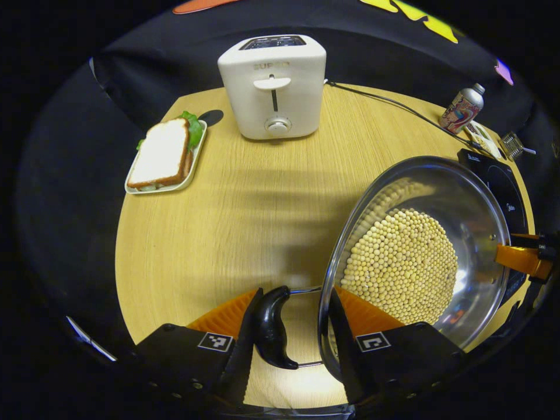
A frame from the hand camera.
Please report the distance between the lens and the spot at pixel column 346, row 300. Use centimetres. Round it. Return JSON.
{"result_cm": 11}
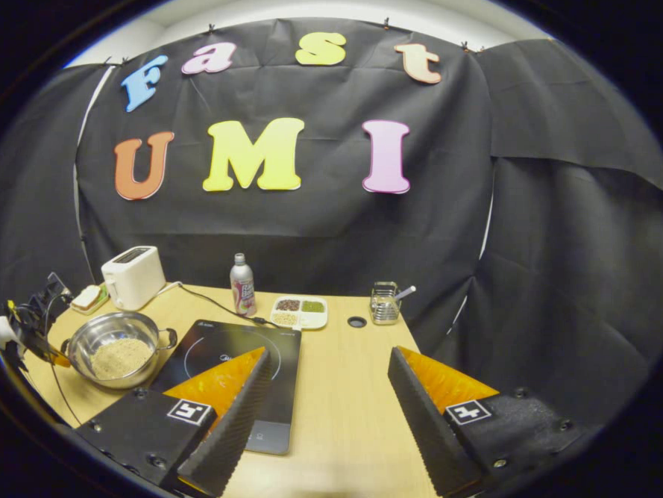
Please report the distance between the lens and the spot at pixel column 328, row 275. Use centimetres. Round it. Return JSON.
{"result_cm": 87}
